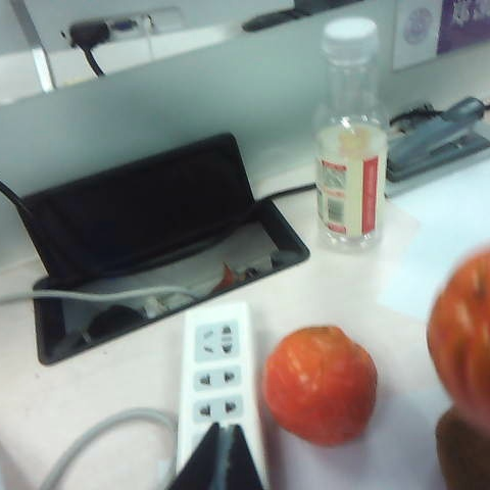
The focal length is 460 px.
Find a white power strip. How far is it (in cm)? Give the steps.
Pixel: (217, 383)
Opposite edges: (179, 402), (256, 394)
Span in the image = √((256 - 179)² + (402 - 394)²) = 77 px
Physical span ≈ 5.4 cm
Distance = focal length · physical span / span in the image = 460 · 5.4 / 77 = 32.3 cm
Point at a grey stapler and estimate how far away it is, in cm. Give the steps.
Pixel: (453, 140)
Opposite edges: (429, 119), (452, 171)
Span in the image = √((452 - 429)² + (171 - 119)²) = 57 px
Physical span ≈ 6.4 cm
Distance = focal length · physical span / span in the image = 460 · 6.4 / 57 = 51.6 cm
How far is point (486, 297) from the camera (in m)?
0.171
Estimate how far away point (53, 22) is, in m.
0.523
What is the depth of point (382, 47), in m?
0.509
